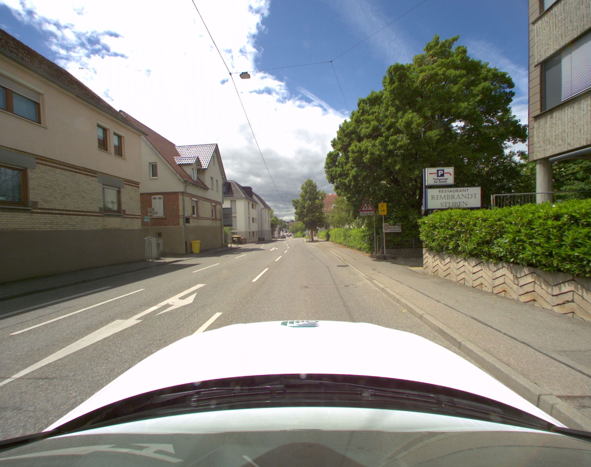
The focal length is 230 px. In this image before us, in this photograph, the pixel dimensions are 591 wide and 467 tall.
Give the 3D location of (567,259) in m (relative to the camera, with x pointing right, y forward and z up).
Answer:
(4.12, 3.51, -0.39)

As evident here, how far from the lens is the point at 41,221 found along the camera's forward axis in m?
8.87

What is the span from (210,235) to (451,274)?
22.2 metres

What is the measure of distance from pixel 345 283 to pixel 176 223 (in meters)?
16.7

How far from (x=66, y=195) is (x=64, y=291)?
16.8ft

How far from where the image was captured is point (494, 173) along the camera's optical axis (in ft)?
40.8

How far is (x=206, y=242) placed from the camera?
23238 millimetres

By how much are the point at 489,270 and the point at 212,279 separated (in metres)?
7.70

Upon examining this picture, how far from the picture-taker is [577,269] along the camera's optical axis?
11.1ft

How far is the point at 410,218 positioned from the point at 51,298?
1367cm

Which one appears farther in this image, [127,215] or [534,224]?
[127,215]

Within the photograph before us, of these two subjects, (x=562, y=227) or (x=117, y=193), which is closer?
(x=562, y=227)

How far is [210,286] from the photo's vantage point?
686 cm

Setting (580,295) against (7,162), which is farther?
(7,162)

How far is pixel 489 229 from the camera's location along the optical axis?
197 inches

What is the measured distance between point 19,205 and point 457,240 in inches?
563

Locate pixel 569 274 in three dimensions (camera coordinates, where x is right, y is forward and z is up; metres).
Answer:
(4.22, 3.57, -0.62)

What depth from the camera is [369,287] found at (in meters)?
6.42

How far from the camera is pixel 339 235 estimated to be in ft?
87.6

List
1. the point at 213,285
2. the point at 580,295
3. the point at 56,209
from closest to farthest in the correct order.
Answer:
1. the point at 580,295
2. the point at 213,285
3. the point at 56,209

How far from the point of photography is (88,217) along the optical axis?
1079 centimetres

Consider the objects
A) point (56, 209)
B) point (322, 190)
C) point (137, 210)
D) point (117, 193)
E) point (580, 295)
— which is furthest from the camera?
point (322, 190)

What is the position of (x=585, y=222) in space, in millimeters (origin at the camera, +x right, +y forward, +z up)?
(4110, 3278, 157)
